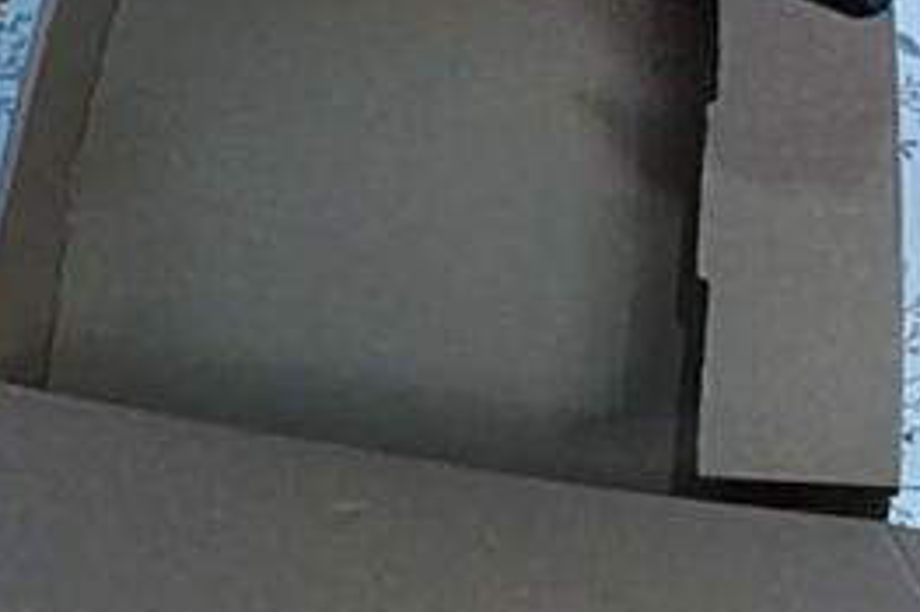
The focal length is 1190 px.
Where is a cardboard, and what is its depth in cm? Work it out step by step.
Position in the image: (365, 173)
Edge pixels: (30, 87), (896, 232)
Size in pixels = sqrt((896 - 30)**2 + (232 - 87)**2) = 878 px
True size ~ 26.2 cm
Distance from the camera = focal length * true size / size in pixels = 1190 * 26.2 / 878 = 35.5 cm
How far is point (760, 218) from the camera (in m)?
0.34
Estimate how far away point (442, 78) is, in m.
0.40
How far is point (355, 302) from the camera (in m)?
0.38
